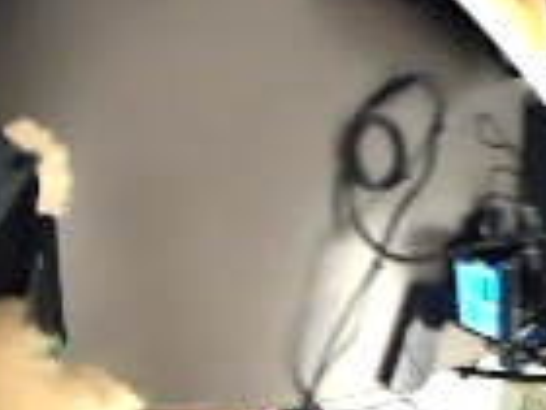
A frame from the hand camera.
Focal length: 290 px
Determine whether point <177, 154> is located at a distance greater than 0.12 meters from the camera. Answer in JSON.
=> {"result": true}
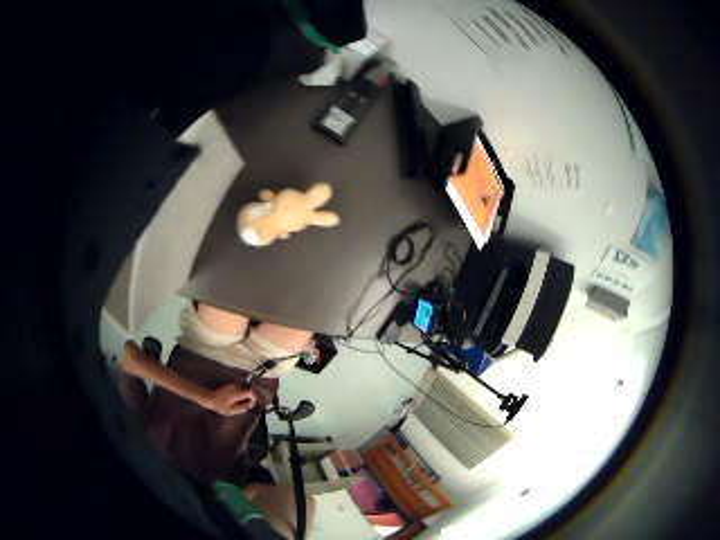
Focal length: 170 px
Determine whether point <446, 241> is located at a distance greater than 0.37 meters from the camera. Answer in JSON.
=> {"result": true}
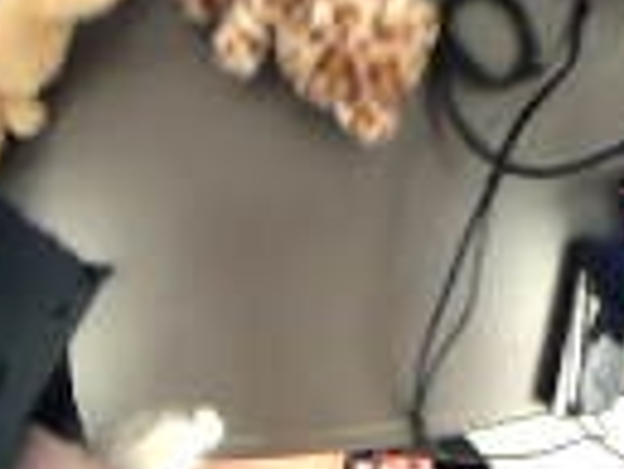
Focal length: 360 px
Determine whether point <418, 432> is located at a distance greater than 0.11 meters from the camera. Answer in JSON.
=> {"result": true}
